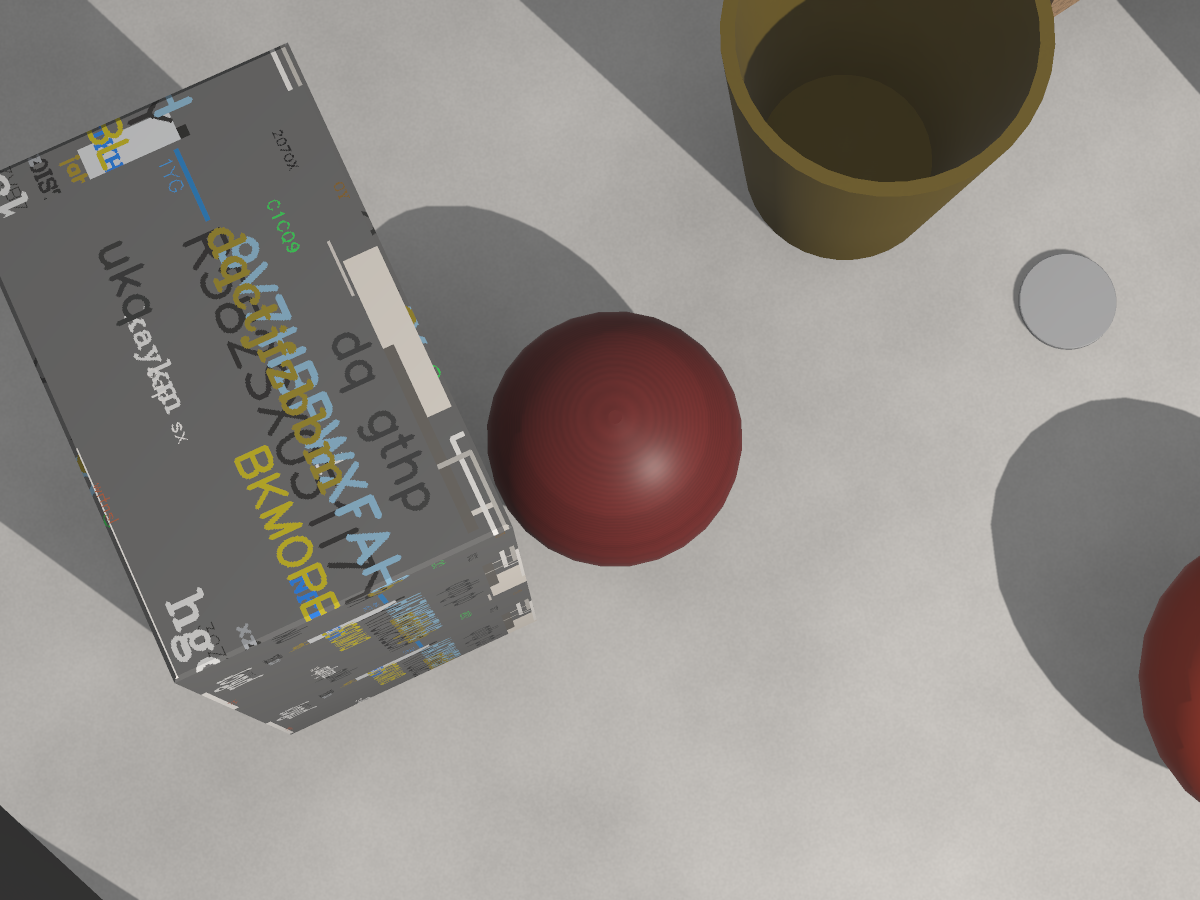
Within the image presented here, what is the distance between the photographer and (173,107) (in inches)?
17.84

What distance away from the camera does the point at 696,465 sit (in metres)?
0.563

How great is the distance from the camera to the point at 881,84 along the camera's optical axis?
62.3cm

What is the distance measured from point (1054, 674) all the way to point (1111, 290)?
91 millimetres

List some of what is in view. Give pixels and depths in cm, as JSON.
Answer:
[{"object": "cup", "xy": [876, 108], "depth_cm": 62.2}, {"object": "coin", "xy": [1067, 301], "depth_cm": 61.7}]

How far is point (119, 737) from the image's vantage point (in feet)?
1.979

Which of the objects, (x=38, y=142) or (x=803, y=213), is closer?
(x=803, y=213)

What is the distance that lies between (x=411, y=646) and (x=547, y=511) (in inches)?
1.79

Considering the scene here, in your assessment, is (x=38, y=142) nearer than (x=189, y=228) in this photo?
No

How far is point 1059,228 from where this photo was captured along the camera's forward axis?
2.040 ft

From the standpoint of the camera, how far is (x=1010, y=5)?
1.783ft

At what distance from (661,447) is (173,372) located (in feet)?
0.466

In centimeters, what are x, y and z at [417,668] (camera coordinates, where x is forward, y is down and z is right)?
(58.9, 4.9, -4.1)

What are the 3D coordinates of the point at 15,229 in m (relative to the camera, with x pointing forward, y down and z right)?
(0.450, -0.038, -0.100)

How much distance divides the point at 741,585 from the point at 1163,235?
0.427ft

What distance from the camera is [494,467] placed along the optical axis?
57.7 centimetres

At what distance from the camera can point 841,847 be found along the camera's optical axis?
0.599 meters

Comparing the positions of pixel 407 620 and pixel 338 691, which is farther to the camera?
pixel 338 691
